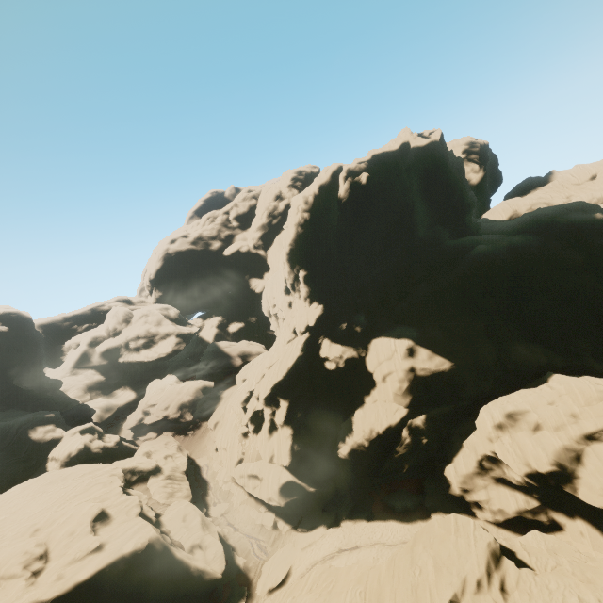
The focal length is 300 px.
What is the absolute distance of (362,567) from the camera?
21.4 m

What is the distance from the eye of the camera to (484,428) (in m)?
27.6

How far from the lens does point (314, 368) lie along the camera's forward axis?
41.6 m

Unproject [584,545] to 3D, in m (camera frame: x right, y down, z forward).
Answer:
(23.15, 19.99, 24.66)

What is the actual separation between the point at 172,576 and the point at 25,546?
13097 millimetres

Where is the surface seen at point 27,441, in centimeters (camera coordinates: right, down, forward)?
(-4318, 2207, 4756)

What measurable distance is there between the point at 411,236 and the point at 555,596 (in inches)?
1502

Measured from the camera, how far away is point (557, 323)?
36156 millimetres

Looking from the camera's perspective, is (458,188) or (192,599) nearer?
(192,599)

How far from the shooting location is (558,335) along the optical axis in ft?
118

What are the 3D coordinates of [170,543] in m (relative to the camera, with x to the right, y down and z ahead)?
(-13.85, 25.46, 31.77)

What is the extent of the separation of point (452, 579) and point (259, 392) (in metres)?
33.6

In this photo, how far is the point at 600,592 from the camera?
12.7 meters

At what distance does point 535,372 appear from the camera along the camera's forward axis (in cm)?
3556

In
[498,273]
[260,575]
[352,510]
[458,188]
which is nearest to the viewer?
[260,575]

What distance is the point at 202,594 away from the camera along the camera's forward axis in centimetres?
2894

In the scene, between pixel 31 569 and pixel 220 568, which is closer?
pixel 31 569

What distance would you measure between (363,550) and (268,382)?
2114 cm

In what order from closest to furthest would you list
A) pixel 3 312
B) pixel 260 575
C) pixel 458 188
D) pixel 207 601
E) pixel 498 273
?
pixel 207 601
pixel 260 575
pixel 498 273
pixel 458 188
pixel 3 312

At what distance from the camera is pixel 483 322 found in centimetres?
4016

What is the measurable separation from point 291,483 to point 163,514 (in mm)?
15979

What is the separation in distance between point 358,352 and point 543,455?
67.7 feet

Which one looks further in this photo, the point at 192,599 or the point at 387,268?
the point at 387,268
